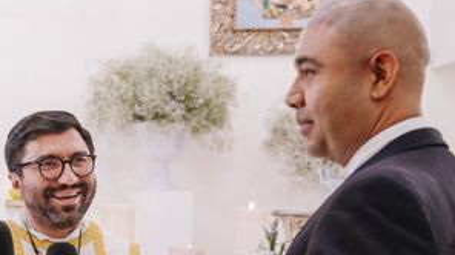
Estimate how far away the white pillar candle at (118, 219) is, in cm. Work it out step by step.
Edges: (126, 204), (126, 239)
True size ≈ 27.1 cm
Apparent size = 239 - 204 = 35 px
Focal length ≈ 950 px
Distance from the camera = focal length × true size / apparent size = 950 × 27.1 / 35 = 735.6 cm
